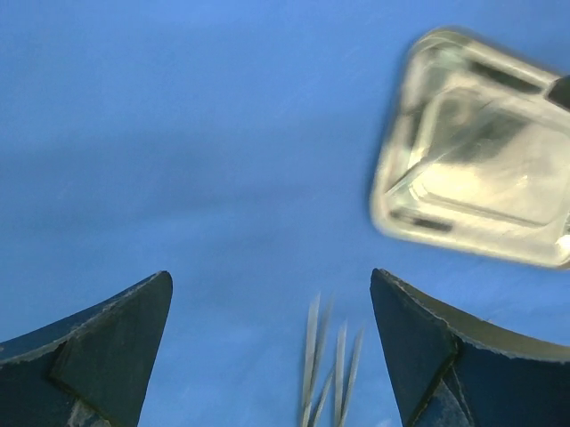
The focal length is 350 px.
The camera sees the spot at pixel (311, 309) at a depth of twenty-eight centimetres.
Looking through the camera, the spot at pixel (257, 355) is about twenty-seven centimetres away.
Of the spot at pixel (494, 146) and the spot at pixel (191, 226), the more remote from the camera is the spot at pixel (494, 146).
